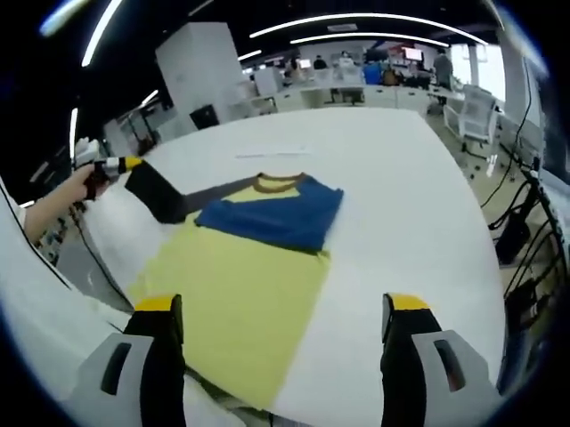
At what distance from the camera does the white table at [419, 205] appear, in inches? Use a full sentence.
From the viewpoint of this photo, the white table at [419, 205] is 11.5 in away.

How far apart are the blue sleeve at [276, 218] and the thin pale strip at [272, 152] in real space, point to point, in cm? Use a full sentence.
A straight line from the blue sleeve at [276, 218] to the thin pale strip at [272, 152] would be 32.9 cm long.

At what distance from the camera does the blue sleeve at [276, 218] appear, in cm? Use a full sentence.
In camera coordinates, the blue sleeve at [276, 218] has a depth of 35.7 cm.

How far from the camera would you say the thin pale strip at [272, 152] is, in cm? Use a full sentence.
From where the picture was taken, the thin pale strip at [272, 152] is about 60.6 cm away.

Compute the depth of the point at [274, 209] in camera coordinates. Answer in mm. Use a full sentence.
The point at [274, 209] is at a depth of 378 mm.

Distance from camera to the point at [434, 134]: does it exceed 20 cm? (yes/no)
yes

